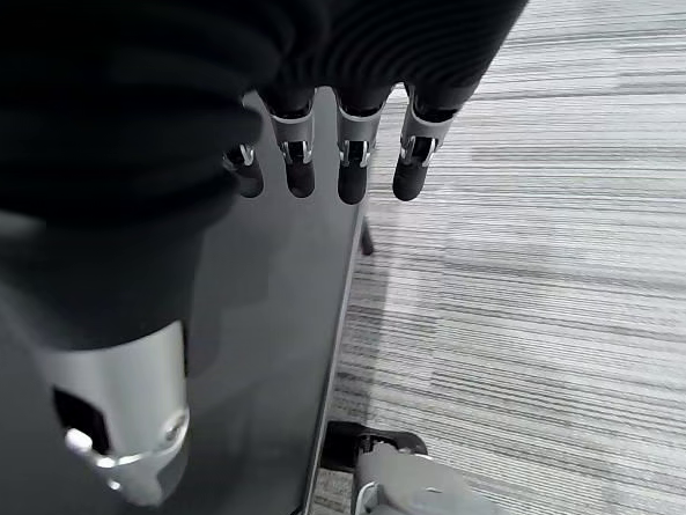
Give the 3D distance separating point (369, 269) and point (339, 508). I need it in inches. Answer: It comes to 13.7 inches.
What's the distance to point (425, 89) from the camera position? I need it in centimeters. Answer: Around 9.2 centimeters.
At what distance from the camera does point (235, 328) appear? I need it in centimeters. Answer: Approximately 20.2 centimeters.
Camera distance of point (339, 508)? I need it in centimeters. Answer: 48.5 centimeters or so.
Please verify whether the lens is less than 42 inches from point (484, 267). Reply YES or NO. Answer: YES
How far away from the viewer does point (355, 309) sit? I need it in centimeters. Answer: I'd estimate 57.7 centimeters.
